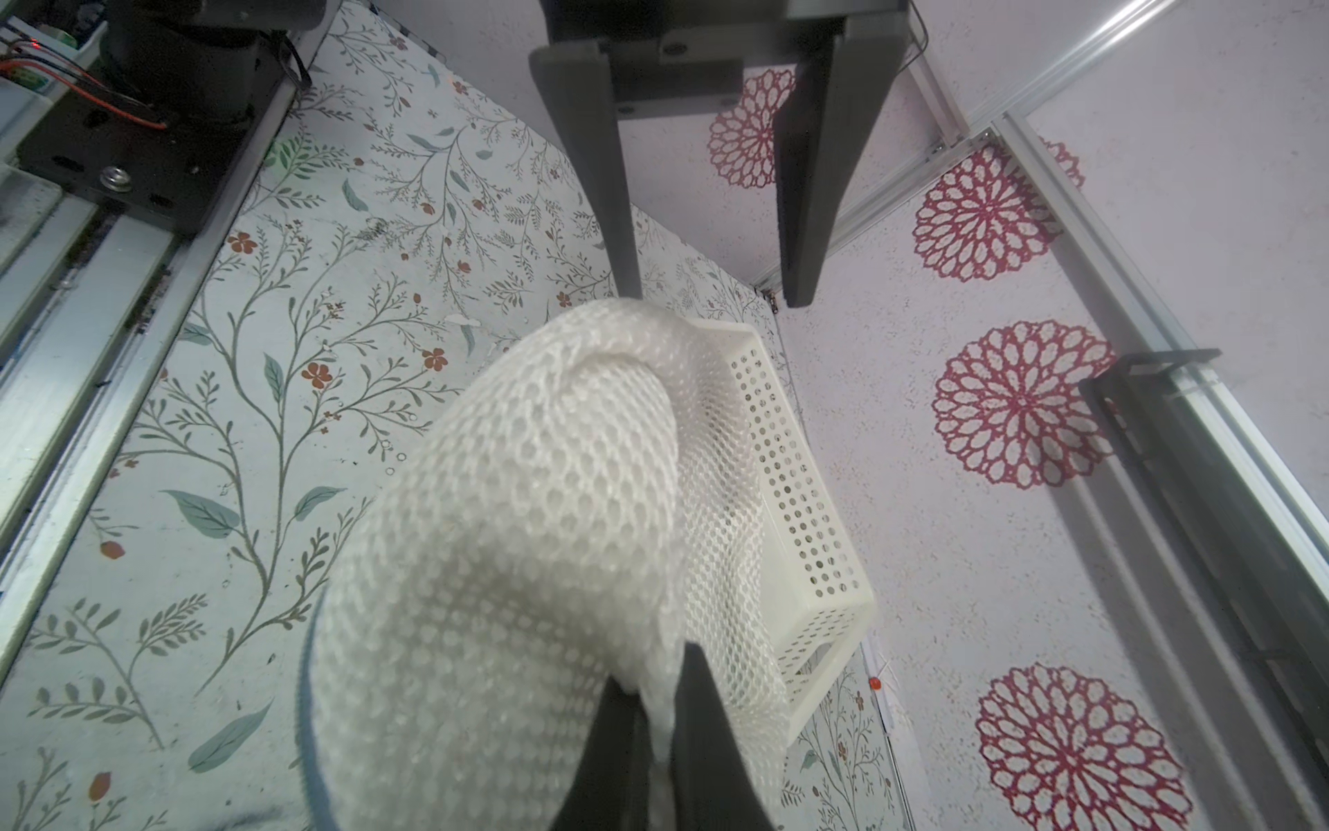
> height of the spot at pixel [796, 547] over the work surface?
0.8 in.
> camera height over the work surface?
12.7 in.
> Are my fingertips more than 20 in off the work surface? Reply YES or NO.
NO.
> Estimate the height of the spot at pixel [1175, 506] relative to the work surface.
13.6 in.
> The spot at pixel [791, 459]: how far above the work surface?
2.4 in.
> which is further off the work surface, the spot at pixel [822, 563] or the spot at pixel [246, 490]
The spot at pixel [822, 563].
